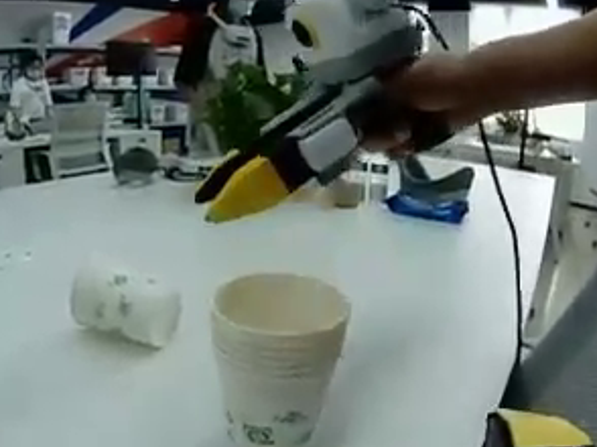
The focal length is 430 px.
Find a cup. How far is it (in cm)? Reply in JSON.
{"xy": [279, 311], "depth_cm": 26.1}
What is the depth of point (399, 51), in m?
0.26
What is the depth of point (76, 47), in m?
5.18
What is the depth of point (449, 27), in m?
5.10
